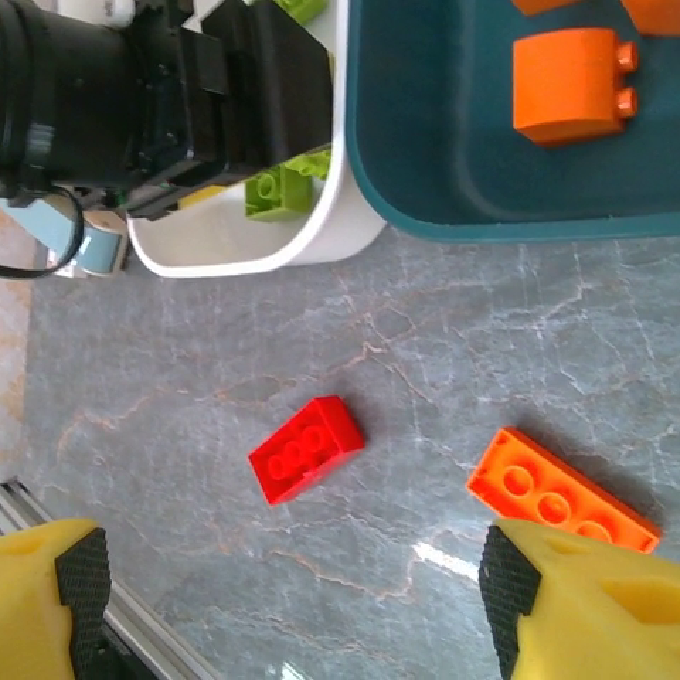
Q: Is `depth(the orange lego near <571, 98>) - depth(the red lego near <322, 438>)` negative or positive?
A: negative
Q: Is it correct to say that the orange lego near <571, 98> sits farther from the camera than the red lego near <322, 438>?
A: no
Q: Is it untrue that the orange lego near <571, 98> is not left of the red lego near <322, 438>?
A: no
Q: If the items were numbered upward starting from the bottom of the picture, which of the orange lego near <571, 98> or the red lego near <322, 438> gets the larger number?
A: the orange lego
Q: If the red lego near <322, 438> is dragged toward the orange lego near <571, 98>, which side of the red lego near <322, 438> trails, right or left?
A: left
